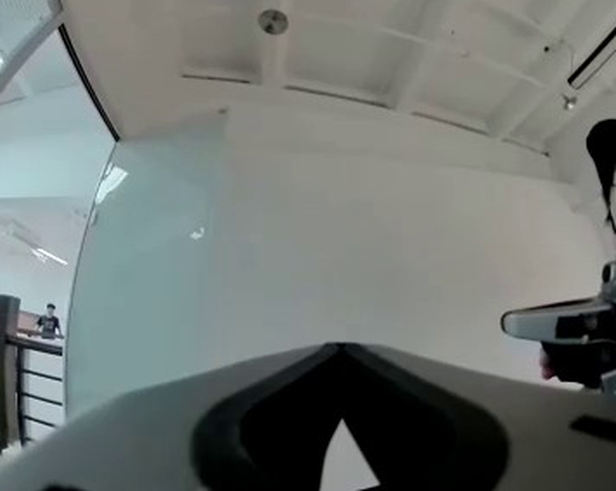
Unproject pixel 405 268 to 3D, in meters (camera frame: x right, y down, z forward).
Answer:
(0.710, 0.182, 1.823)

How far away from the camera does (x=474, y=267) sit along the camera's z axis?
74.96 inches

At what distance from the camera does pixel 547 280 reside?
1.97m

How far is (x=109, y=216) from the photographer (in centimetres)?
135.0

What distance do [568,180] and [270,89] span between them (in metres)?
4.37

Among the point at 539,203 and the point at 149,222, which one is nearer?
the point at 149,222

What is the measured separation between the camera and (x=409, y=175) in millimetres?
2157

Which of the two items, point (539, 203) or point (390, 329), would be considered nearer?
point (390, 329)

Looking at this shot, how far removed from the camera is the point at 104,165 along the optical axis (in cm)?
148.5

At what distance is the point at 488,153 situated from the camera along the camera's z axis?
2712 millimetres

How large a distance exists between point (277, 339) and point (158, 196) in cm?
107.0

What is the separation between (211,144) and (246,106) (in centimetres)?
128.5

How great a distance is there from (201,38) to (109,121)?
4.869 feet

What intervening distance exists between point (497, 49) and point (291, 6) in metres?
2.18

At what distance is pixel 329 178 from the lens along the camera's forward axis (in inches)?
79.78

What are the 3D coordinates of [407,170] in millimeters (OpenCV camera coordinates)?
(898, -679, 2177)

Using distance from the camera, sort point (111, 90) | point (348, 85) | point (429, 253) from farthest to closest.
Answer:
point (348, 85), point (429, 253), point (111, 90)

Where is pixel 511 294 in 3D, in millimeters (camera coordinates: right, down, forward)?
(1737, 477, 1858)

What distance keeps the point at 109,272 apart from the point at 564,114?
5.11m

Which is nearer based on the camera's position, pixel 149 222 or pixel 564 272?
pixel 149 222

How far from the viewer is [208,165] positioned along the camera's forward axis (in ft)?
4.42

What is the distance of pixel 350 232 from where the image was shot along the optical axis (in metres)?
1.87

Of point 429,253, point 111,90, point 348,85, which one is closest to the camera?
point 111,90
